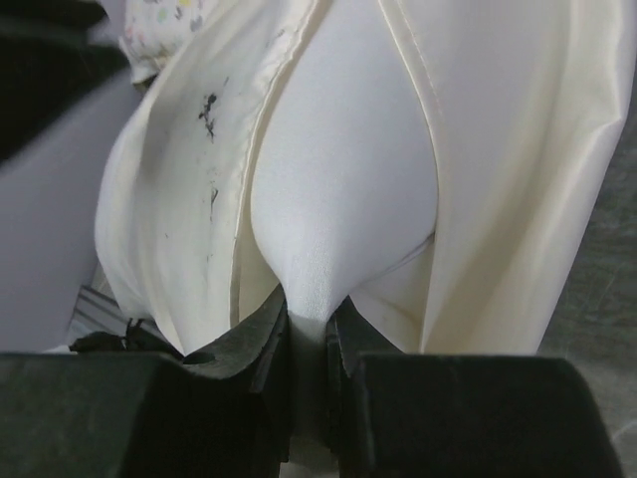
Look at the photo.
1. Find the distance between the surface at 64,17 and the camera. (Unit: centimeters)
23.0 cm
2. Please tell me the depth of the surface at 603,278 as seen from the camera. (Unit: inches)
14.0 in
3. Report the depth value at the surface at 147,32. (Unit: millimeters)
658 mm
